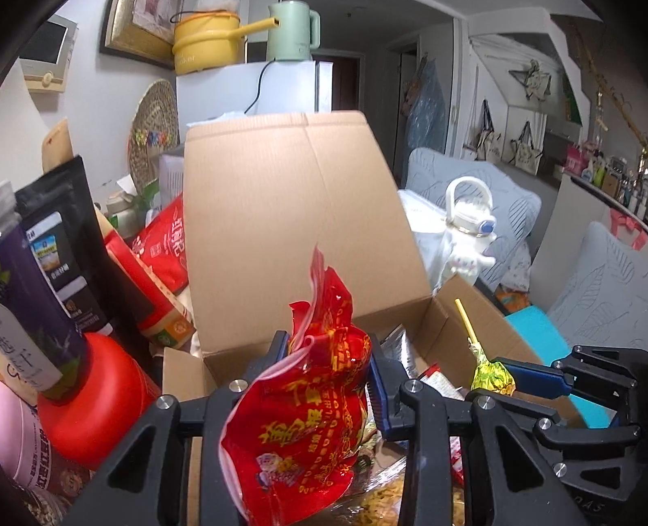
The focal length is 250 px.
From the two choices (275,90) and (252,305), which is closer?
(252,305)

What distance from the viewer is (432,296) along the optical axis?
0.802ft

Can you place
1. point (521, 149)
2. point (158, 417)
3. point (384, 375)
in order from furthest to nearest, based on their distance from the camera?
point (521, 149) → point (384, 375) → point (158, 417)

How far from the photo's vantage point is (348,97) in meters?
3.03

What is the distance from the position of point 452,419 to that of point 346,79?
153.16 inches

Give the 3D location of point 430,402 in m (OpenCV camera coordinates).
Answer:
(0.034, 0.044, 0.065)

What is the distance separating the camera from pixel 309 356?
76 millimetres

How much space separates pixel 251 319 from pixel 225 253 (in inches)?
2.39

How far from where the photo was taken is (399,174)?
103.88 inches

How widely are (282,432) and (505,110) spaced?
2432 millimetres

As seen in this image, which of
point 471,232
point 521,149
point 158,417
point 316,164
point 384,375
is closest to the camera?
point 158,417

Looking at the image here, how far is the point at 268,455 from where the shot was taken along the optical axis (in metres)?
0.06

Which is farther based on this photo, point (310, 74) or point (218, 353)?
point (310, 74)

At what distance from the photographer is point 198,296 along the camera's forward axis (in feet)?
0.61

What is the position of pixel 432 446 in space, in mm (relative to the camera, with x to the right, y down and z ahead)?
(29, 48, 48)

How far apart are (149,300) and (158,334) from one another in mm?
35

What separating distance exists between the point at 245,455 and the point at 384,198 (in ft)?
0.84

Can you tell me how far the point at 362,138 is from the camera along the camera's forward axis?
0.28 metres

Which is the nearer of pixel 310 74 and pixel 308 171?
pixel 308 171

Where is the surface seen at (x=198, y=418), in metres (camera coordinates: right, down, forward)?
(-0.041, 0.050, 0.062)

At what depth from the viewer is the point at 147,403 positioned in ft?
0.36

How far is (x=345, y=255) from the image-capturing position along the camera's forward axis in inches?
9.03

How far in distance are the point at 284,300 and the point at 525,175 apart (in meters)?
2.27
